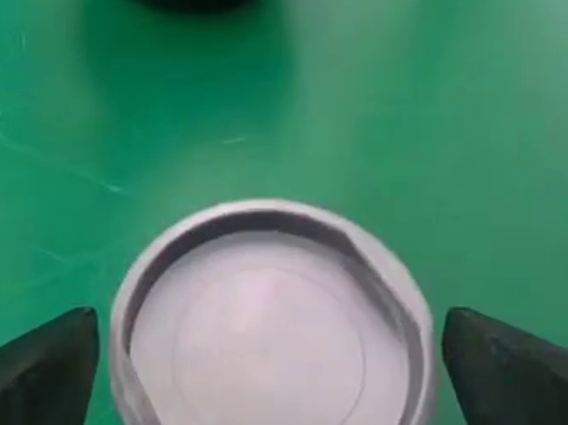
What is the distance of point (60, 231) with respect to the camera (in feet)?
0.485

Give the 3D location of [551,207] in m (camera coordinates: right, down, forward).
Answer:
(0.080, -0.001, 0.175)

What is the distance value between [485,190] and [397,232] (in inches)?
1.32

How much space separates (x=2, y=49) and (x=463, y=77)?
0.159 m

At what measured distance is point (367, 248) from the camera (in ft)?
0.380

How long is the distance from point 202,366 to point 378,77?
0.128 metres

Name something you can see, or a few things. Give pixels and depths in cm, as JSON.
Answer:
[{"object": "round can", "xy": [270, 354], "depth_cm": 10.7}]

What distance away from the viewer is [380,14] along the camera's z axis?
21.2cm

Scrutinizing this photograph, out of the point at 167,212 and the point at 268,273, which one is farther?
the point at 167,212

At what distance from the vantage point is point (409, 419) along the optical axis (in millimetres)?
102

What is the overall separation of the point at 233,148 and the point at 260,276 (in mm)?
66

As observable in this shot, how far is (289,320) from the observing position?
0.111 metres

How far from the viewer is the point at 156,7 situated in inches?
7.81

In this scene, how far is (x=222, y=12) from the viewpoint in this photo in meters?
0.201

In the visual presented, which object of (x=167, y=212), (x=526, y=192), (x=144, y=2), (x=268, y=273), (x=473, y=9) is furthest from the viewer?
(x=473, y=9)

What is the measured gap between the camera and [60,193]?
0.504 ft

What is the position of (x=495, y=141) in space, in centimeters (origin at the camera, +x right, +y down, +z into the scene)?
(6.7, -2.3, 18.6)

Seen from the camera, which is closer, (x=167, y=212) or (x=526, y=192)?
(x=167, y=212)
